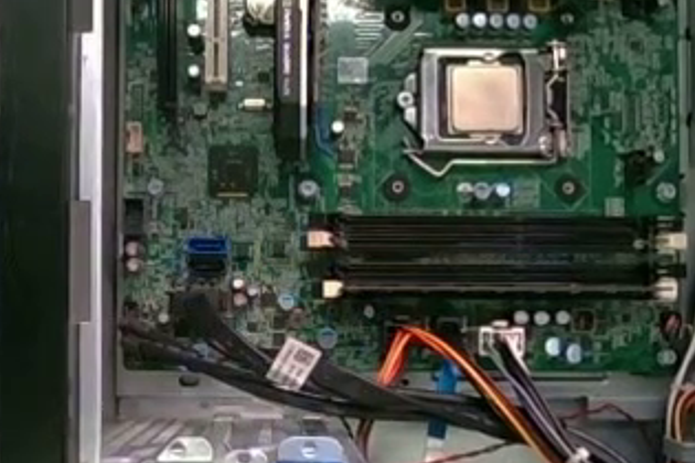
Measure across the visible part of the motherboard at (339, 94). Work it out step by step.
Physical size ≈ 24.2 cm
Endpoints: (127, 89), (680, 103)
Apparent size = √((680 - 127)² + (103 - 89)²) = 553 px
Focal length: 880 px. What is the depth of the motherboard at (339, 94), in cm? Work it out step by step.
Depth = focal length × physical size / apparent size = 880 × 24.2 / 553 = 38.5 cm
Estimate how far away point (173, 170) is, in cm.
37.7
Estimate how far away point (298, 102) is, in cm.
31.0
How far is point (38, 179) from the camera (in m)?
0.223
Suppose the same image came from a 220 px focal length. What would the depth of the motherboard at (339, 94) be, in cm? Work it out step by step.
Depth = focal length × physical size / apparent size = 220 × 24.2 / 553 = 9.6 cm
